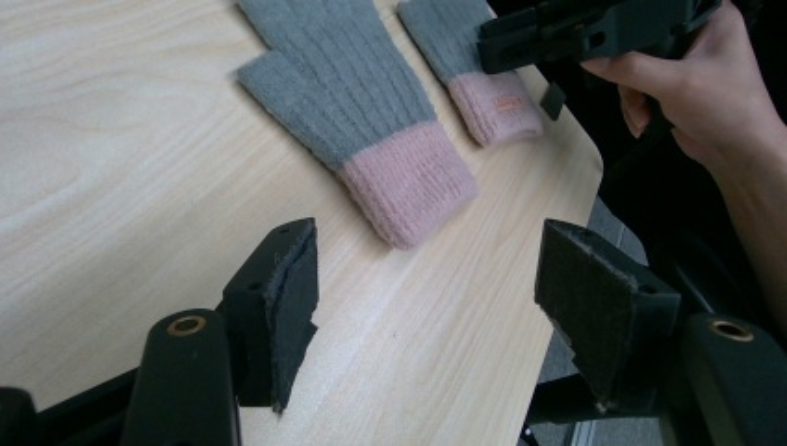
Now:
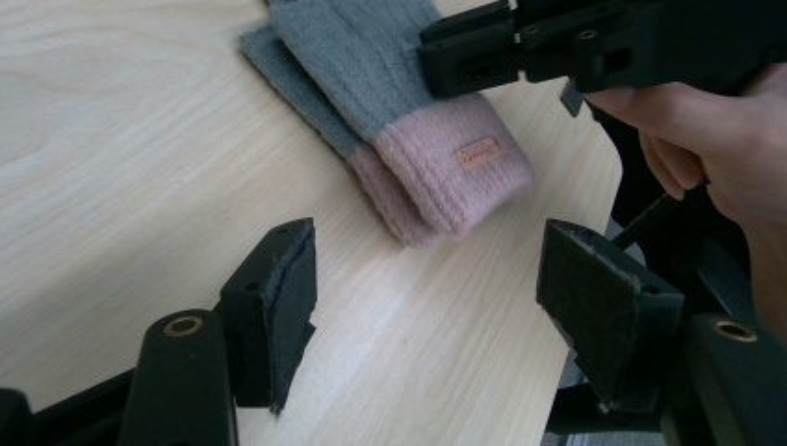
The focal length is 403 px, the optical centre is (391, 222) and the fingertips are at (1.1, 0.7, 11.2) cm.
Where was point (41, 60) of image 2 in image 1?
[72, 105]
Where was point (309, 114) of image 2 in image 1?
[301, 135]
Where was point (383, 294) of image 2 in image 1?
[373, 293]
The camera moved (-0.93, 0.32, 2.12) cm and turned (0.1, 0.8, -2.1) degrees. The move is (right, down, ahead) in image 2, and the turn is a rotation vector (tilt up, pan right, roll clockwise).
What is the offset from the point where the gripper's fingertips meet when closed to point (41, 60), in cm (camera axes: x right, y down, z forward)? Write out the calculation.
In image 1: (72, 105)
Lens distortion: small
Without the rotation = (72, 105) rotated by (-0.1, -0.8, 2.1) degrees = (67, 93)
Shift in y = 93 - 60 = 33 px
Pixels from centre = 93 - 222 = -129 px
Depth = (focal length * move down - pixels from centre * move ahead) / shift = (403 * 0.32 - (-129) * 2.12) / 33 = (128.96 - (-273.48)) / 33 = 402.44 / 33 = 12.2 cm
Right of the camera = (x - centre x) * depth / focal length = (41 - 391) * 12.2 / 403 = -10.6 cm
Down from the camera = (y - centre y) * depth / focal length = (60 - 222) * 12.2 / 403 = -4.9 cm
Offset = (right, down, depth) - fingertips = (-10.6, -4.9, 12.2) - (1.1, 0.7, 11.2) = (-11.7, -5.6, 1.0) cm
Between the fingers? no
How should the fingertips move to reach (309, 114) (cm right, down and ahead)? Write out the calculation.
In image 1: (301, 135)
Lens distortion: small
Without the rotation = (301, 135) rotated by (-0.1, -0.8, 2.1) degrees = (298, 132)
Shift in y = 132 - 114 = 18 px
Pixels from centre = 132 - 222 = -90 px
Depth = (focal length * move down - pixels from centre * move ahead) / shift = (403 * 0.32 - (-90) * 2.12) / 18 = (128.96 - (-190.8)) / 18 = 319.76 / 18 = 17.8 cm
Right of the camera = (x - centre x) * depth / focal length = (309 - 391) * 17.8 / 403 = -3.6 cm
Down from the camera = (y - centre y) * depth / focal length = (114 - 222) * 17.8 / 403 = -4.8 cm
Offset = (right, down, depth) - fingertips = (-3.6, -4.8, 17.8) - (1.1, 0.7, 11.2) = (-4.7, -5.5, 6.6) cm
Between the fingers? no
